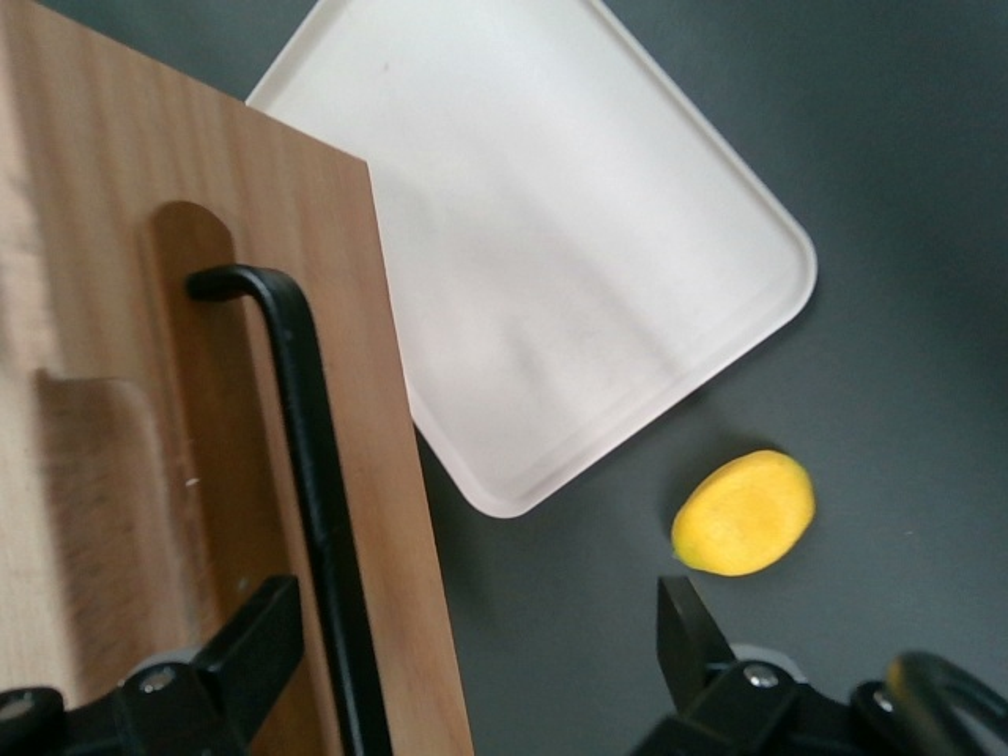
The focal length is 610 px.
Am I right that the yellow lemon at [744, 512] is wider than 10cm? Yes or no?
=> no
What does the yellow lemon at [744, 512] measure lengthwise?
=> 8.2cm
Which one is closer to the lens, the cream tray at [553, 237] or the yellow lemon at [744, 512], in this image?
=> the yellow lemon
